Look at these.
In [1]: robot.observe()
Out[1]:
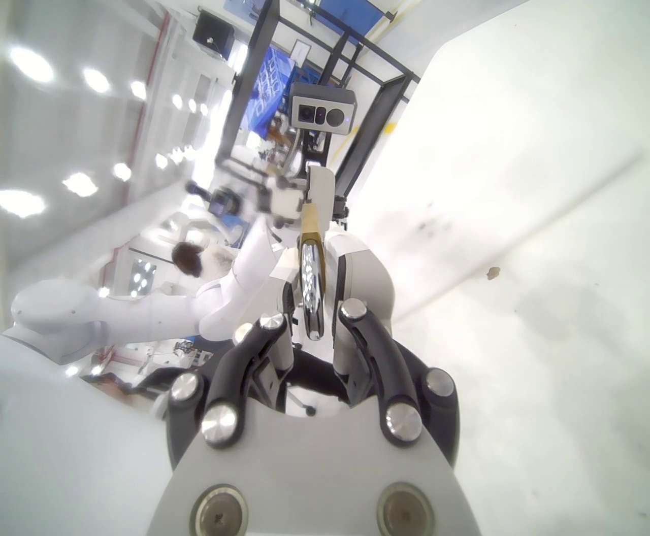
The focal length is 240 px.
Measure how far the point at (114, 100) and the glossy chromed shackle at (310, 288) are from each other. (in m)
5.036
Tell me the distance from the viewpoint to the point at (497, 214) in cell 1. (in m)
0.249
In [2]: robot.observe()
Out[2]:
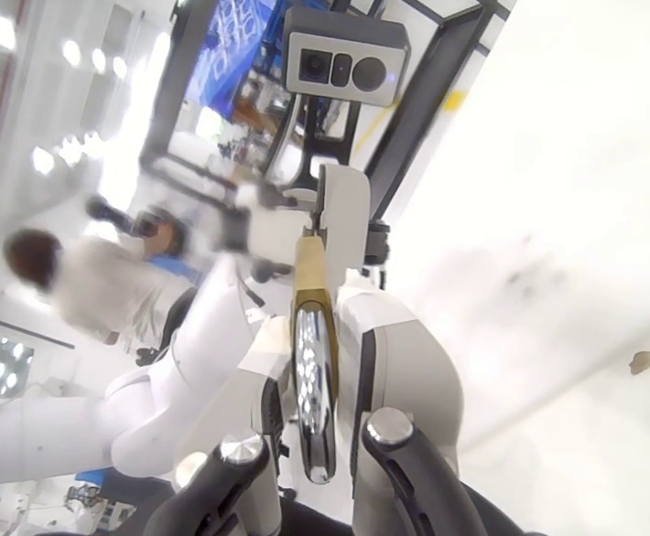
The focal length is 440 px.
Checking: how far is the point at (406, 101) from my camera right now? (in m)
1.625
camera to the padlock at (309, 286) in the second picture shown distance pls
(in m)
0.119
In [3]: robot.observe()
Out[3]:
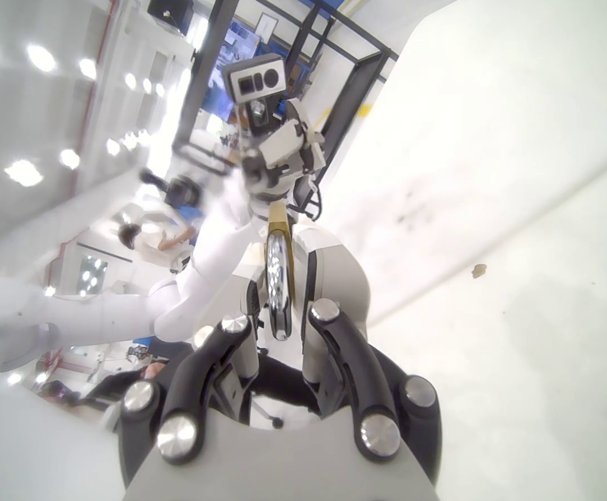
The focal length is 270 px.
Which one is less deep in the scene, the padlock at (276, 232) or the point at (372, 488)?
point at (372, 488)
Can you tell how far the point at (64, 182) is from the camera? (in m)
3.884
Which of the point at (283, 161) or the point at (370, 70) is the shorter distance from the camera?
point at (283, 161)
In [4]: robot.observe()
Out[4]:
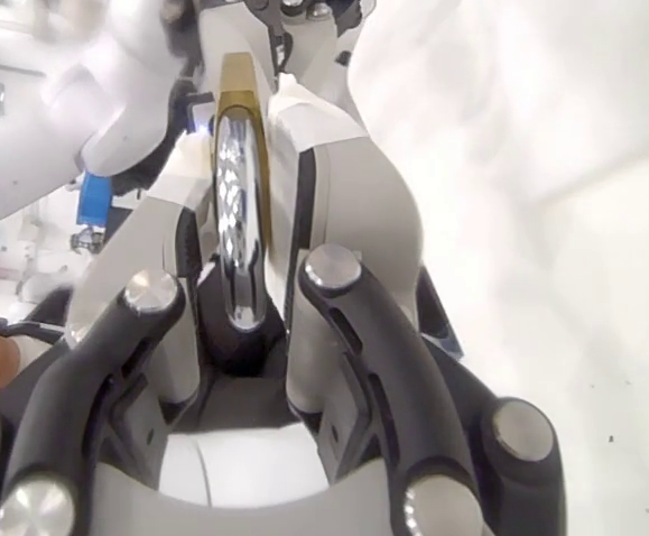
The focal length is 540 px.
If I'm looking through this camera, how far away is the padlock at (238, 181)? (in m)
0.103
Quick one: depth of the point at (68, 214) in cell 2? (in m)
5.155
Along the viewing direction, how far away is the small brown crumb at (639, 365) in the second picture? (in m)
0.225
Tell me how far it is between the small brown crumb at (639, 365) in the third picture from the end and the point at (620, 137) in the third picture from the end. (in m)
0.170
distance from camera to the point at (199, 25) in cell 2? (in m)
1.208
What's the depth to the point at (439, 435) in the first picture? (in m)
0.062
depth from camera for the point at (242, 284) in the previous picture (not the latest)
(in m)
0.104
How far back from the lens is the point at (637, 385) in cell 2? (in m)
0.221
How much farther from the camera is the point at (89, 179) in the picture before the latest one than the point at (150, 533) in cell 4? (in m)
4.216
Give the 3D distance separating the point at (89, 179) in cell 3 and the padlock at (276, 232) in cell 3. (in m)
5.633
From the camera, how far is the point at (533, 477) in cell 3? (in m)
0.154
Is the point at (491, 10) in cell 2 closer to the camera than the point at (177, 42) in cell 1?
yep
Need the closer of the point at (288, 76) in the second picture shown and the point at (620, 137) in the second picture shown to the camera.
point at (288, 76) in the second picture shown
